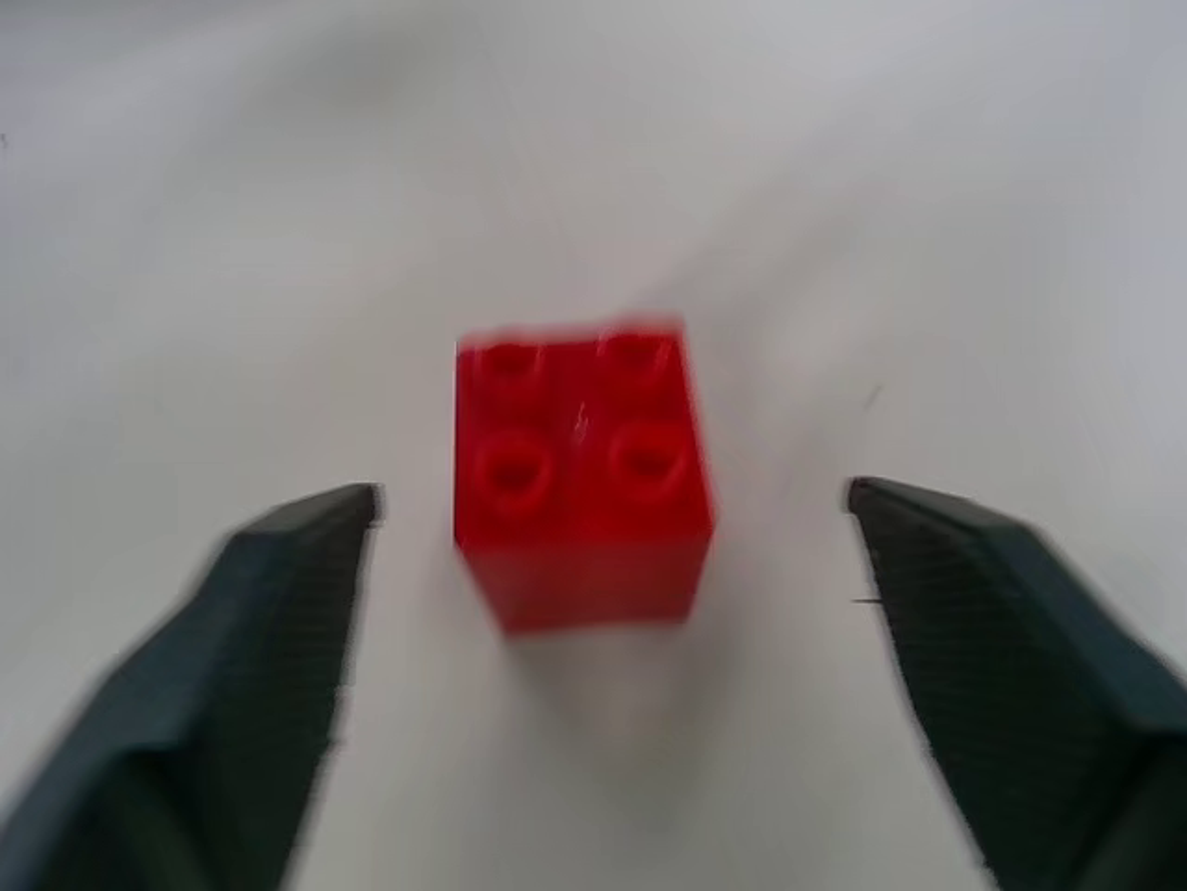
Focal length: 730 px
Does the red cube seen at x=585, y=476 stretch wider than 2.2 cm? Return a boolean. True
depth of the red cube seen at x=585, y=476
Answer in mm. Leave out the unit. 99
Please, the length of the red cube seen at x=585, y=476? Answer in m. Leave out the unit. 0.048
